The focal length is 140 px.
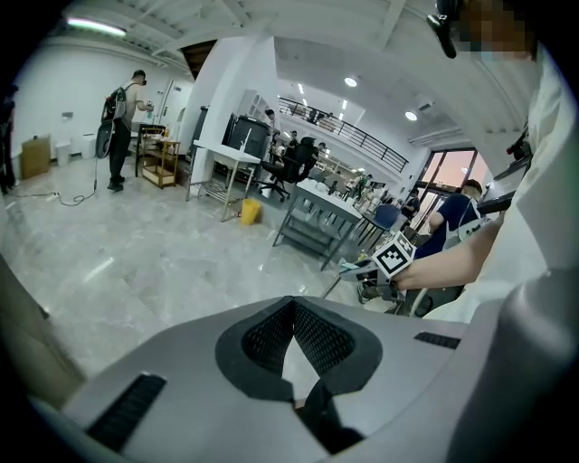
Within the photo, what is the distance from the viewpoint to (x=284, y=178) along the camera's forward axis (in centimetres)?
201.0

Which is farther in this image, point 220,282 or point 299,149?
point 299,149

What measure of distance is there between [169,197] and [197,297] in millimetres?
1518

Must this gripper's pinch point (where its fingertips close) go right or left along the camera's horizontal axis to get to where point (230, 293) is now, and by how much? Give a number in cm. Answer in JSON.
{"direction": "left", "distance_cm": 45.1}

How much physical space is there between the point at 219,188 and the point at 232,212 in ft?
1.378

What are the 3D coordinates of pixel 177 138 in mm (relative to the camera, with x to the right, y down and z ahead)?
(-1901, -1558, 1667)

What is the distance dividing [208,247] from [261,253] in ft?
1.770

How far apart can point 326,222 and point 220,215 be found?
137.5 centimetres

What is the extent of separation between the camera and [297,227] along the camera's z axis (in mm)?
1887

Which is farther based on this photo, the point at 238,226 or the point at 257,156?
the point at 257,156

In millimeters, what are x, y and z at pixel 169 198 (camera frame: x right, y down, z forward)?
(-1608, -431, 1458)

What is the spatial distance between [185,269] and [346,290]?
164.6 centimetres

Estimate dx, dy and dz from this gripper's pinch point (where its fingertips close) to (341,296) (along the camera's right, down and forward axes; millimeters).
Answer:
(558, 672, 1271)

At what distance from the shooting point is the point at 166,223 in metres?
1.124

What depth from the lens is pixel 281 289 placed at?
1.154 m

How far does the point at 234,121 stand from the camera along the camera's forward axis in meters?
1.907

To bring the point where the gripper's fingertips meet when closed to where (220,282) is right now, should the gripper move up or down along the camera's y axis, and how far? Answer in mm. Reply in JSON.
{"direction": "down", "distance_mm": 346}

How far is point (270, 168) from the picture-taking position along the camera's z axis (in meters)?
1.904

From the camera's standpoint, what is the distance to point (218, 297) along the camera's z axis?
2.761 ft

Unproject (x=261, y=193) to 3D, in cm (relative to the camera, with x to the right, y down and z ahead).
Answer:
(-46.1, -59.6, 209.6)

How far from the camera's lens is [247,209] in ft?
5.446

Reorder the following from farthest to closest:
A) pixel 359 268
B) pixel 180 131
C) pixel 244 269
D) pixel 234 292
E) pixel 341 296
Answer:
pixel 180 131, pixel 341 296, pixel 244 269, pixel 234 292, pixel 359 268

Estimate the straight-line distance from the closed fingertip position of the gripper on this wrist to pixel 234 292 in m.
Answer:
1.019

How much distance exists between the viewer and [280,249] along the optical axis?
1.626m

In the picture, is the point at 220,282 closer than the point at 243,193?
Yes

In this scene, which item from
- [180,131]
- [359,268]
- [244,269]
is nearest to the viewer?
[359,268]

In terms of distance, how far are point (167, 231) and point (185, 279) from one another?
0.593 m
